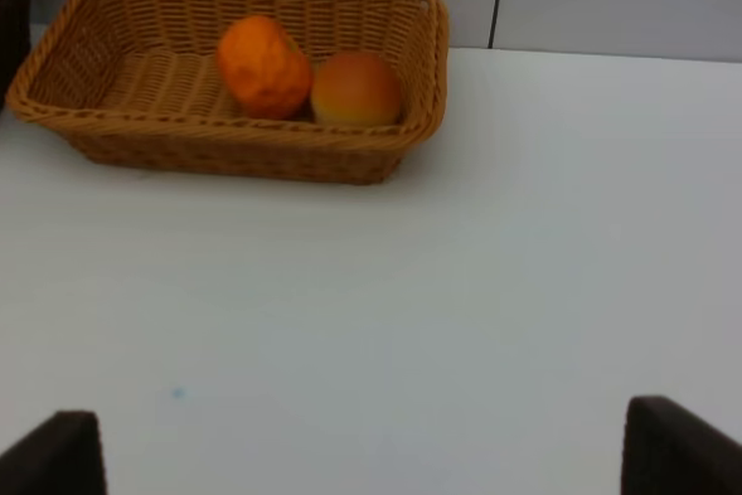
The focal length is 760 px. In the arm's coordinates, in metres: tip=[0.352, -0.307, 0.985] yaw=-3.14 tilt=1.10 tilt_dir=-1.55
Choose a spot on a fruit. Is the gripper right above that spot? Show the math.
Fruit: at (265, 68)
Going straight down, the gripper lands: below the image
Error right in the image ≈ -0.057 m
Error up in the image ≈ 0.362 m
Image right, in the arm's axes = (cos(yaw), sin(yaw)) = (cos(-3.14), sin(-3.14)) = (-1.000, -0.002)
Image up, in the arm's axes = (-sin(yaw), cos(yaw)) = (0.002, -1.000)
Move = error right · image right + error up · image up = -0.057 · (-1.000, -0.002) + 0.362 · (0.002, -1.000) = (0.058, -0.362) m
New position = tip + move = (0.352, -0.307) + (0.058, -0.362) = (0.410, -0.669) m
Length of the move = √(0.058² + (-0.362)²) = 0.367 m
Lined up (within 0.02 m)? 0.367 ≥ 0.02, so no
